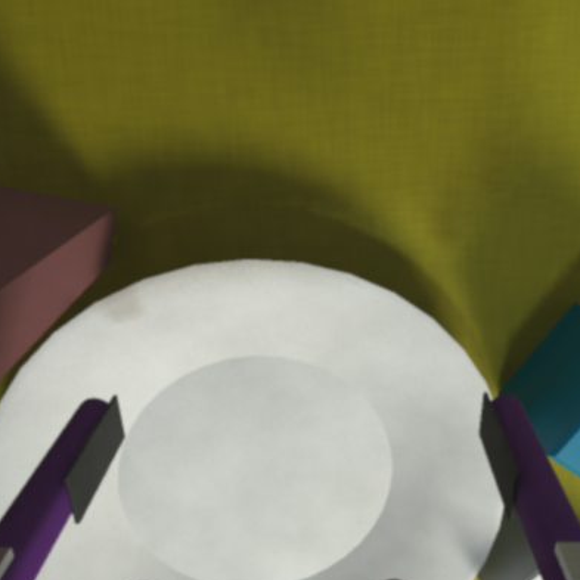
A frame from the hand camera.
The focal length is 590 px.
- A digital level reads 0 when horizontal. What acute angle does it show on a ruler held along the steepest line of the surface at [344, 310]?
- 28 degrees.
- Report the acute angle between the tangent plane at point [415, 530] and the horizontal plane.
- 26 degrees.
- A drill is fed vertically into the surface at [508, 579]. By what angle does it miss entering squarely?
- 90 degrees.
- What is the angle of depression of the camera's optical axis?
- 73 degrees.
